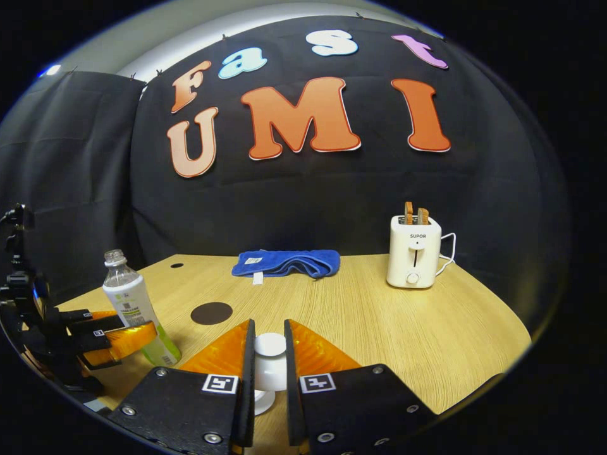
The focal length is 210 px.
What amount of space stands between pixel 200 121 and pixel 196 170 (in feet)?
0.812

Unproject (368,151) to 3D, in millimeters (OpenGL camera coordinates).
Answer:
(204, 256, -550)

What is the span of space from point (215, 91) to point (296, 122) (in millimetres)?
408

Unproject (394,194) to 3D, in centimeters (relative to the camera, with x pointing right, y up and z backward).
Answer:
(28.1, 11.1, -56.9)

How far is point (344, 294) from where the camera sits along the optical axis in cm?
43.8

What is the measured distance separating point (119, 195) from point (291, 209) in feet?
3.106

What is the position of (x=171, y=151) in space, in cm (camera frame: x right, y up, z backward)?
(-58.1, 40.5, -71.9)

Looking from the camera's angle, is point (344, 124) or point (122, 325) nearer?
point (122, 325)

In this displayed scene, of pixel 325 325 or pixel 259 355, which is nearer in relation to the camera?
pixel 259 355

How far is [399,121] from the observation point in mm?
482

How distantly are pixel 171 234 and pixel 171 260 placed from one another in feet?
0.489

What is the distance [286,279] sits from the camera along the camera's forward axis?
55.2cm

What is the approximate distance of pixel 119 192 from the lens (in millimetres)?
741

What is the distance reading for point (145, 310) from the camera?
0.171 metres

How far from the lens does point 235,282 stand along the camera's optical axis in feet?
1.789

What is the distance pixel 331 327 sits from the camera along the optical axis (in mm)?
322

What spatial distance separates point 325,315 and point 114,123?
151.4cm

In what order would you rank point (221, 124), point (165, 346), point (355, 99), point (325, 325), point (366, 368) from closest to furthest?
point (366, 368), point (165, 346), point (325, 325), point (355, 99), point (221, 124)

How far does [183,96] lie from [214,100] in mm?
237

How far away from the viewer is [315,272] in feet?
1.827

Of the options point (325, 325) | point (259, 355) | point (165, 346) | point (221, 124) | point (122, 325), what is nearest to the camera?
point (259, 355)

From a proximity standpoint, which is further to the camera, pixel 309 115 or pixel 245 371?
pixel 309 115

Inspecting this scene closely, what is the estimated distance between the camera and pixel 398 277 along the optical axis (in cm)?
41.9
